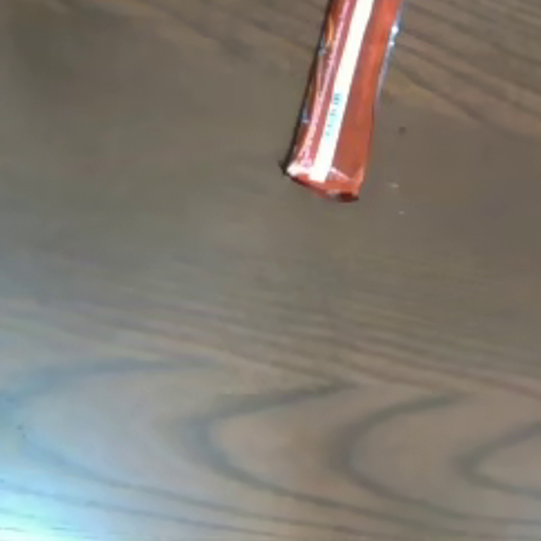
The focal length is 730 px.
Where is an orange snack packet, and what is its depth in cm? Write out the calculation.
Position in the image: (323, 161)
Edges: (318, 47), (385, 63)
Span in the image = √((385 − 318)² + (63 − 47)²) = 69 px
True span ≈ 4.5 cm
Depth = focal length × true span / span in the image = 730 × 4.5 / 69 = 47.6 cm
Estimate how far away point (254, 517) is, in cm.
43.5
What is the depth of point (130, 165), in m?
0.409
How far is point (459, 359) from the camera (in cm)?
48.0
